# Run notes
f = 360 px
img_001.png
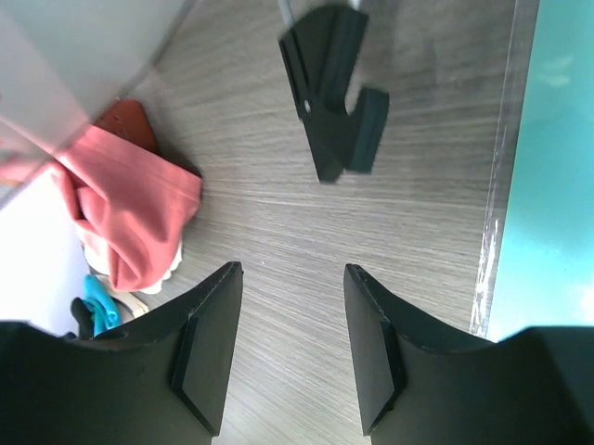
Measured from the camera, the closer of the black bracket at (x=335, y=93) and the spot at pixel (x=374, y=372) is the spot at pixel (x=374, y=372).
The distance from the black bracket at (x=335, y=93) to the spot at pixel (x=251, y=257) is 0.192 metres.
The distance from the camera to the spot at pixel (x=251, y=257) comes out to 0.305 metres.
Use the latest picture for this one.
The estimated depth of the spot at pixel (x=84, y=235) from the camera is 0.392 metres.
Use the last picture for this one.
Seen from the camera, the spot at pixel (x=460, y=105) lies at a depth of 0.149 metres.
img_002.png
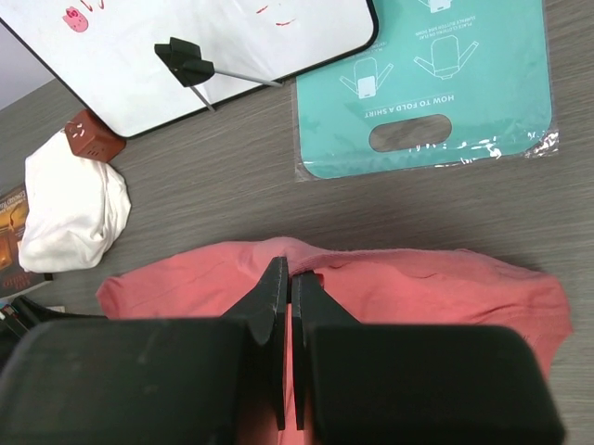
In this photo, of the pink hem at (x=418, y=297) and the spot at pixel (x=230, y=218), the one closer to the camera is the pink hem at (x=418, y=297).
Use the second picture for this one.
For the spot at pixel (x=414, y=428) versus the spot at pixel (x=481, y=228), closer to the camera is the spot at pixel (x=414, y=428).
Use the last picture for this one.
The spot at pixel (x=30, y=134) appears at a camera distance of 0.702 metres.
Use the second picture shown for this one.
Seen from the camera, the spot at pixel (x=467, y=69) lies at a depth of 0.354 metres.
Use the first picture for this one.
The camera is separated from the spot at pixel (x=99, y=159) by 0.313 metres.
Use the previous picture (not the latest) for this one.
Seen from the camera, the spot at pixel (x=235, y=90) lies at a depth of 0.249 metres.
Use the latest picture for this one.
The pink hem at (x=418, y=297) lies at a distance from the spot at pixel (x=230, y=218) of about 0.257 metres.
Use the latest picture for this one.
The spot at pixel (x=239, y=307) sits 0.093 metres from the camera.
